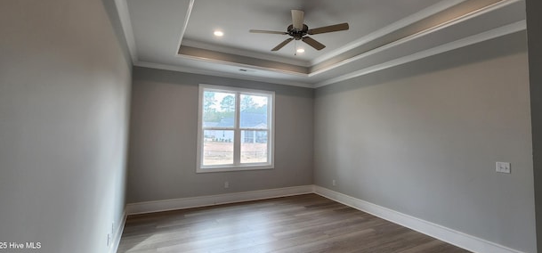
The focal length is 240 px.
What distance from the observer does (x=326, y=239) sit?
315 cm

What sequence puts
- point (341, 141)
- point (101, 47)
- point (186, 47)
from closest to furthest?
point (101, 47)
point (186, 47)
point (341, 141)

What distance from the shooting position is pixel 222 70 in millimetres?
4476

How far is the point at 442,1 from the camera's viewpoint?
2.59 m

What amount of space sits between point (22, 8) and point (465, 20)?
3.40 m

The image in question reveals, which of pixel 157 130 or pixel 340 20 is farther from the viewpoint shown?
pixel 157 130

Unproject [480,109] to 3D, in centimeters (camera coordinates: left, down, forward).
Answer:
(-251, -21, 286)

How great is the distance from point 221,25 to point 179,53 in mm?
938

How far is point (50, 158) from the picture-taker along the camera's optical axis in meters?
1.03

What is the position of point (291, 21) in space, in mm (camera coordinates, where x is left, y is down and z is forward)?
(-275, -1424, 3193)

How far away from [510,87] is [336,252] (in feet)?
8.74

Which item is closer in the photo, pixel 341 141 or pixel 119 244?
pixel 119 244

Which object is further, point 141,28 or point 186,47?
point 186,47

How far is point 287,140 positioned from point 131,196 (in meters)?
3.18

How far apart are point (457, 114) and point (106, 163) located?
13.3ft

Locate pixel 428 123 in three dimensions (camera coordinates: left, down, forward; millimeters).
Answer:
(-2244, -45, 3381)

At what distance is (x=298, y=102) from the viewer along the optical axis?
18.1ft

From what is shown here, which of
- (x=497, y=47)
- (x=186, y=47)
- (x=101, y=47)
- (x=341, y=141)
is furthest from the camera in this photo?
(x=341, y=141)

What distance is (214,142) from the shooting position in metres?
4.70

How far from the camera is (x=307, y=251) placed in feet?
9.21

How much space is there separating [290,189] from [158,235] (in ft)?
9.64

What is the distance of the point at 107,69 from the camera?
77.6 inches

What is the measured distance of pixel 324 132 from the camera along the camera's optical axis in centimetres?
537
